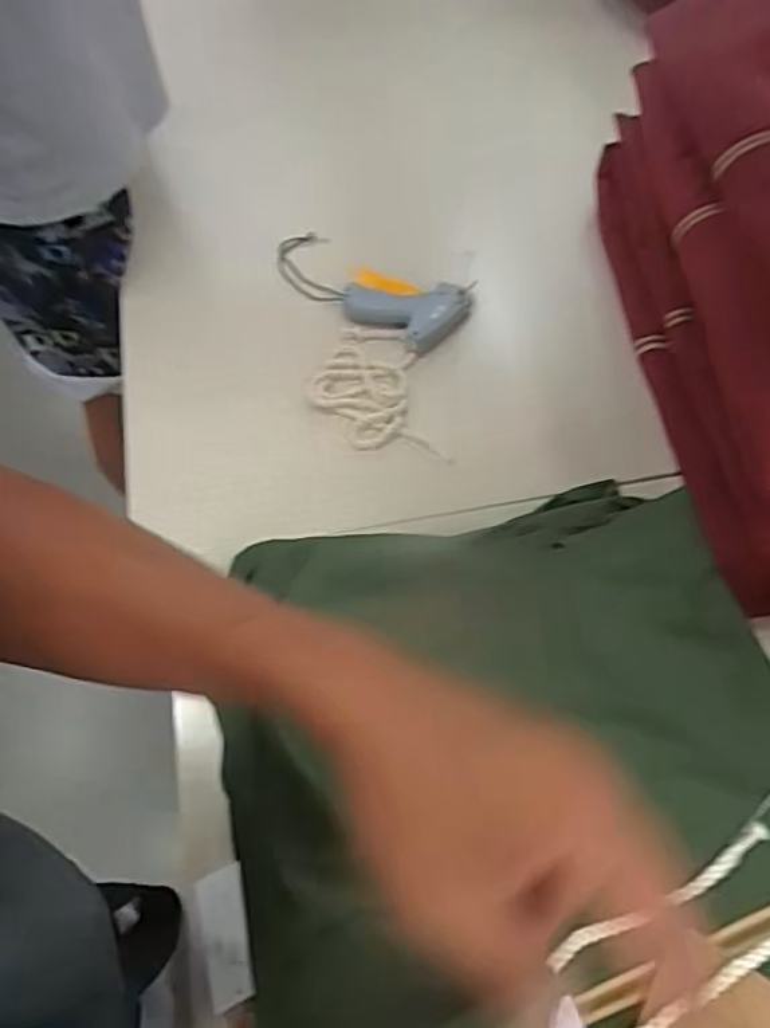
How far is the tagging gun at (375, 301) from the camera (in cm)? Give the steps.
Edges: (277, 255), (467, 320)
True span ≈ 20.6 cm
Span in the image = √((467 − 277)² + (320 − 255)²) = 201 px
Focal length ≈ 750 px
Distance = focal length × true span ÷ span in the image = 750 × 20.6 ÷ 201 = 76.9 cm
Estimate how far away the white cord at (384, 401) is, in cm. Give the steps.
Edges: (346, 328), (446, 460)
True span ≈ 15.6 cm
Span in the image = √((446 − 346)² + (460 − 328)²) = 166 px
Distance = focal length × true span ÷ span in the image = 750 × 15.6 ÷ 166 = 70.5 cm
